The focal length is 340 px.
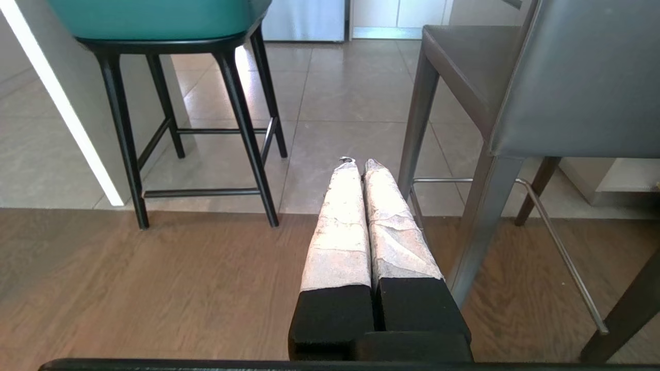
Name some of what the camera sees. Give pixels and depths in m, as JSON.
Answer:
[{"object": "grey stool", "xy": [577, 82], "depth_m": 0.339}, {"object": "teal stool", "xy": [160, 20], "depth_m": 0.634}]

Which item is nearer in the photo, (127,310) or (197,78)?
(127,310)

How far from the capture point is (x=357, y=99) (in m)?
1.715

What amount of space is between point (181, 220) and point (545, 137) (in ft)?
3.254

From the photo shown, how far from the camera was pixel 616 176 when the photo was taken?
1020 mm

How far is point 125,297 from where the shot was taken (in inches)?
33.28

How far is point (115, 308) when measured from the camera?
0.821 meters

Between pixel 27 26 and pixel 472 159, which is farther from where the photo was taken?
pixel 472 159

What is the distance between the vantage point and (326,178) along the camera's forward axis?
1.224m

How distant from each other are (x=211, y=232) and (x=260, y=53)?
22.15 inches

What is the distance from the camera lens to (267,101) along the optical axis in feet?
3.712

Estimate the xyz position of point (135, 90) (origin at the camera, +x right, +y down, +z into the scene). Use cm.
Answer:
(-67.1, -34.3, 113.7)

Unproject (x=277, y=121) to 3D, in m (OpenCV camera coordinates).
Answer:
(-0.195, -0.245, 1.197)

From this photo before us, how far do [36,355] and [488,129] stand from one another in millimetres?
1007

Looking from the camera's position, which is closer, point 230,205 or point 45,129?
point 230,205

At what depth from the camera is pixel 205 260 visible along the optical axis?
93.4 cm

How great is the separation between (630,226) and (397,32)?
1916 millimetres

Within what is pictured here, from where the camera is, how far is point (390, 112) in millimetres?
1607
